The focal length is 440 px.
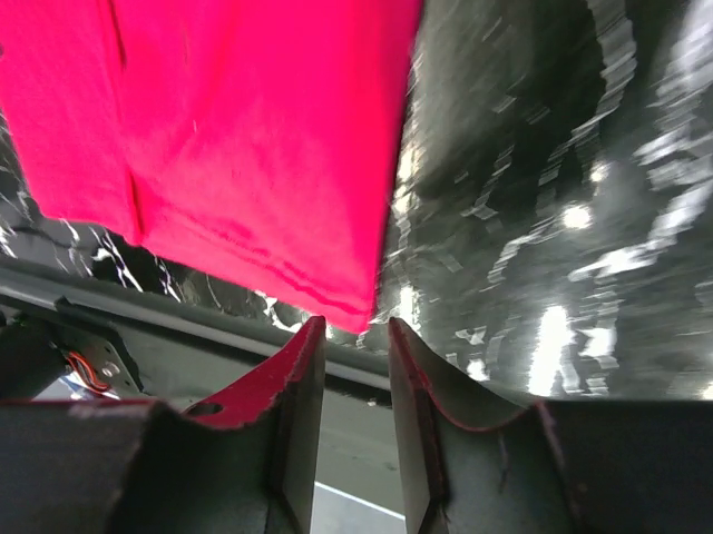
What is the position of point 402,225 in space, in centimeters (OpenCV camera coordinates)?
(1.7, -1.9, 17.9)

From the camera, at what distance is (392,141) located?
0.159 meters

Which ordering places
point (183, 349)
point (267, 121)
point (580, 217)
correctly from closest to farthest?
point (580, 217) < point (267, 121) < point (183, 349)

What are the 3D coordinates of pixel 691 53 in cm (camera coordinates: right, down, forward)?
(8.6, -5.7, 11.2)

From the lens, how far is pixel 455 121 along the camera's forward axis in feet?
0.481

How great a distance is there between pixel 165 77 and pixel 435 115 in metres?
0.114

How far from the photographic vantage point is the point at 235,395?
0.084m

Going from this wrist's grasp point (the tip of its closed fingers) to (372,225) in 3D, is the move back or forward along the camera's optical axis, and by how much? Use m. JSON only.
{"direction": "forward", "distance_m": 0.032}

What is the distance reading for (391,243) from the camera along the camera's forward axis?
7.34 inches

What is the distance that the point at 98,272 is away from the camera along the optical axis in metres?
0.305

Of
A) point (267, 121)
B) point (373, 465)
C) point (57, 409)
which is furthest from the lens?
point (373, 465)

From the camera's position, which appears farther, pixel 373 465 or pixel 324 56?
pixel 373 465

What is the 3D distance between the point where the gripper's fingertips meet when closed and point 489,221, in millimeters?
64

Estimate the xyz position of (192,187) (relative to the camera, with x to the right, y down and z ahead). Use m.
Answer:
(-0.079, -0.040, 0.205)

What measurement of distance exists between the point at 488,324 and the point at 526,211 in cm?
5.7

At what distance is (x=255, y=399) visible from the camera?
3.21 inches

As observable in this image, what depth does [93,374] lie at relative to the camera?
0.396 meters

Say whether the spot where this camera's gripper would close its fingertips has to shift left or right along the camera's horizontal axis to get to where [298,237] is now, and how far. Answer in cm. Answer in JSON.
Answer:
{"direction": "left", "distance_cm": 2.7}

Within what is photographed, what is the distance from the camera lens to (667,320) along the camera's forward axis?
0.511 feet

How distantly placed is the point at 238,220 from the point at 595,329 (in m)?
0.162

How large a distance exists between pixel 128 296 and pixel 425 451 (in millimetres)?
298

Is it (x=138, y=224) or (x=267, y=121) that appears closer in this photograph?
(x=267, y=121)

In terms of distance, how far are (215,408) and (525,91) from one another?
0.123 m

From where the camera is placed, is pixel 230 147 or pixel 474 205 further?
pixel 230 147

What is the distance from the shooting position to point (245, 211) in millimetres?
204

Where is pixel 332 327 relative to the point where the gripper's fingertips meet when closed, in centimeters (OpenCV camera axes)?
(-1.3, 1.0, 8.3)

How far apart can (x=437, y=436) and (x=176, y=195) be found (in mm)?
189
